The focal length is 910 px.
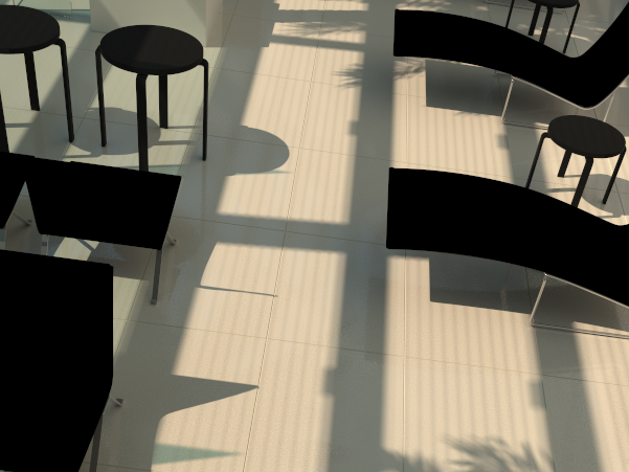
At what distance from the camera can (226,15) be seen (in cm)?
915

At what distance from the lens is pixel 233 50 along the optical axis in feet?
28.0

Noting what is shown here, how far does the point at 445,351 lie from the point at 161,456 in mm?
1873

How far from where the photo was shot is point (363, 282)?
19.5 ft

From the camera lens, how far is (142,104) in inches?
251

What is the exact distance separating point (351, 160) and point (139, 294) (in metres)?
2.28

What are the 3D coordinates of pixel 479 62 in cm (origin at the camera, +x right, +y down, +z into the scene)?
(132, -134, 778)

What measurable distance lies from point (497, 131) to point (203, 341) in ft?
11.9

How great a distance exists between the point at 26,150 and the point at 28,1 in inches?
92.7

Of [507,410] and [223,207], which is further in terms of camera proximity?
[223,207]

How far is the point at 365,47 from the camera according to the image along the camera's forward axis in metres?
8.91

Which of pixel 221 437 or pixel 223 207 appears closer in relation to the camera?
pixel 221 437

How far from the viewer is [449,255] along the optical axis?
20.7ft

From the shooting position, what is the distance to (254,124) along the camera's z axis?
7.51 m

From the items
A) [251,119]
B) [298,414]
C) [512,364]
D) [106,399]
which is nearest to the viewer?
[106,399]

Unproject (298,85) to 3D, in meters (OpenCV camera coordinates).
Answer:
(-0.13, -1.22, 8.14)

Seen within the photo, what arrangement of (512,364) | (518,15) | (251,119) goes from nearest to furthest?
(512,364), (251,119), (518,15)

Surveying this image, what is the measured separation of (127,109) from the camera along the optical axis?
7472 millimetres

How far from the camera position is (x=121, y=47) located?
6498 millimetres

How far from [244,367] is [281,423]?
18.8 inches

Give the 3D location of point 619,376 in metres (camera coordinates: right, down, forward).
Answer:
(1.83, 0.83, 5.44)

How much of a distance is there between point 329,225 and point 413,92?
227 centimetres

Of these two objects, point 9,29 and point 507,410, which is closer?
point 507,410
